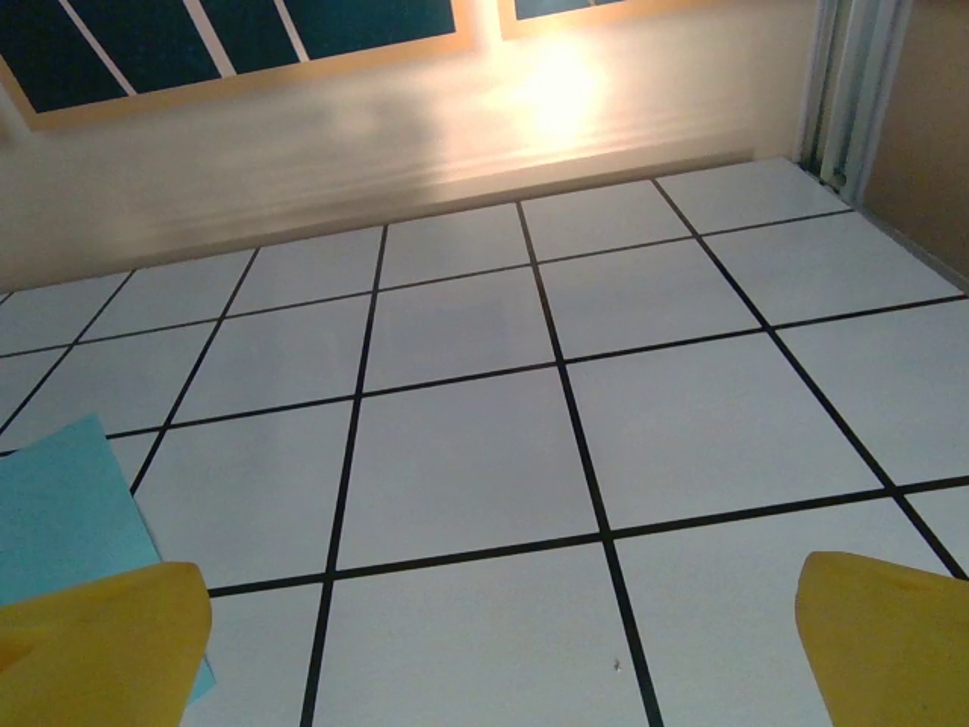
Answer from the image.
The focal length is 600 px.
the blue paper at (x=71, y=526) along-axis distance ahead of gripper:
129 mm
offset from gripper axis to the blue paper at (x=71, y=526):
Left: 180 mm, down: 101 mm
